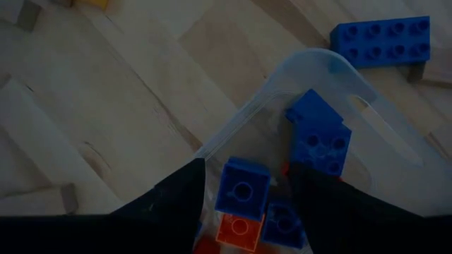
If a scanner read the photo column by column starting from the right, which would it reach first: the small blue block at [245, 176] or the larger blue block at [376, 43]?
Answer: The larger blue block
If you cropped inward from the left edge of this photo, which would be cut off first, the larger blue block at [376, 43] or the small blue block at [245, 176]?
Answer: The small blue block
